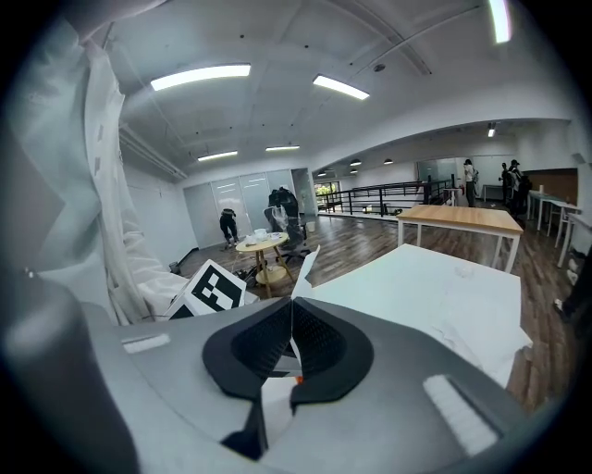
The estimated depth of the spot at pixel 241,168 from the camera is 453cm.
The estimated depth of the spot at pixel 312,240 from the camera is 314cm.
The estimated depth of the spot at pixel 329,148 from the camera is 421cm.
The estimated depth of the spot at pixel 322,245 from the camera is 271cm.
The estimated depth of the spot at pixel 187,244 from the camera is 390cm.
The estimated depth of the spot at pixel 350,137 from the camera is 338cm.
